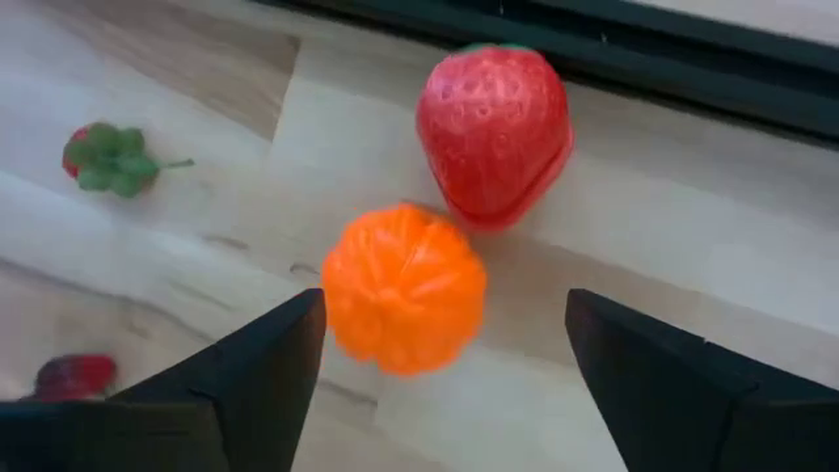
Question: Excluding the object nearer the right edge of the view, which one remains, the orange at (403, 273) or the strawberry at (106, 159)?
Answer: the strawberry

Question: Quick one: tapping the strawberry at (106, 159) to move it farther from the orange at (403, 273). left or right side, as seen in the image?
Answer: right

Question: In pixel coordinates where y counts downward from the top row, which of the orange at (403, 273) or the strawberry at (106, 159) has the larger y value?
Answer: the orange

